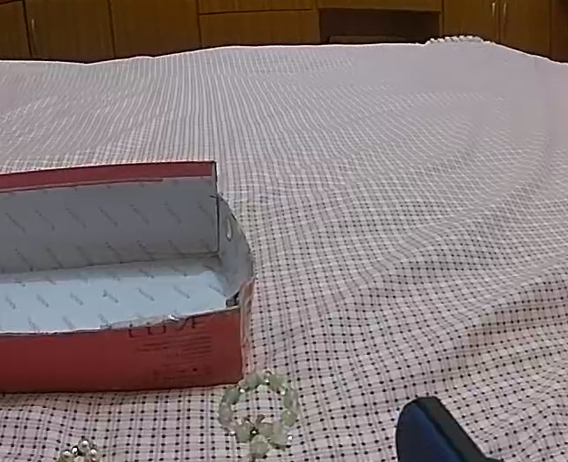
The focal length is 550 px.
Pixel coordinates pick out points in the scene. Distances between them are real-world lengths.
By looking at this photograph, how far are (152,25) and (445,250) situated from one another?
2.086 metres

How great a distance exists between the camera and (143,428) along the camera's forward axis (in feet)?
0.892

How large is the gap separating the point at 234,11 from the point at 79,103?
1469mm

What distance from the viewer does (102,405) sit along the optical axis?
285mm

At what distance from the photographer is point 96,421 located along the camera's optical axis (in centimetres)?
27.5

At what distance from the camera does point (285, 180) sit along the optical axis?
1.845 ft

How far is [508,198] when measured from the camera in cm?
50.5

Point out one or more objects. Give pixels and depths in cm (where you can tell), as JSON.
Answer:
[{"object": "bead bracelet", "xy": [258, 412]}, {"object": "pink checked bedspread", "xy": [479, 253], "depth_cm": 42.0}]

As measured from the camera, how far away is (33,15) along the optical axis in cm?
211.3

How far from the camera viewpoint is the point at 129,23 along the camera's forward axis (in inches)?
85.29

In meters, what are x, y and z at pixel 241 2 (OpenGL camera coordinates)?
(-0.148, 0.979, -2.182)

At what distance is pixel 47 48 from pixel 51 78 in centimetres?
126.7

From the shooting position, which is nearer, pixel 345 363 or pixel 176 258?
pixel 345 363

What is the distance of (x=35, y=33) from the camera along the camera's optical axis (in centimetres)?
213.9

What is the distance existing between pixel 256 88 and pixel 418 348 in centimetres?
70.0

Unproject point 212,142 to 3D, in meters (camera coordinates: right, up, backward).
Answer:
(-0.089, 0.112, -0.680)

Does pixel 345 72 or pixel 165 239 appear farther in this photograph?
pixel 345 72

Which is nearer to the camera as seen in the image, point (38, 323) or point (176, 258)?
point (38, 323)
